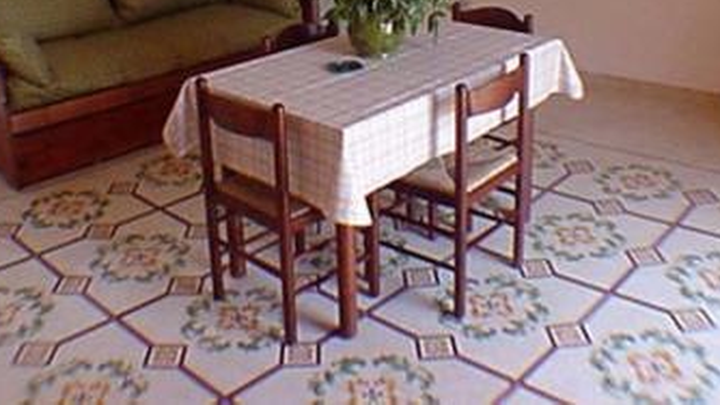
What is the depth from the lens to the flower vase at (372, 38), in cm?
314.6
